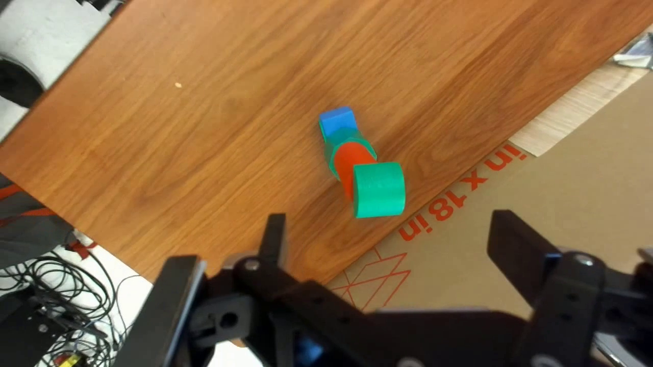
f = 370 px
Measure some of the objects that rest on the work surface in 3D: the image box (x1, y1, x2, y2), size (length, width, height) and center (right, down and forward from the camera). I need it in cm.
- colorful toy hammer: [319, 107, 406, 218]; [4.7, 4.0, 16.7]; [1.9, -3.0, 30.0] cm

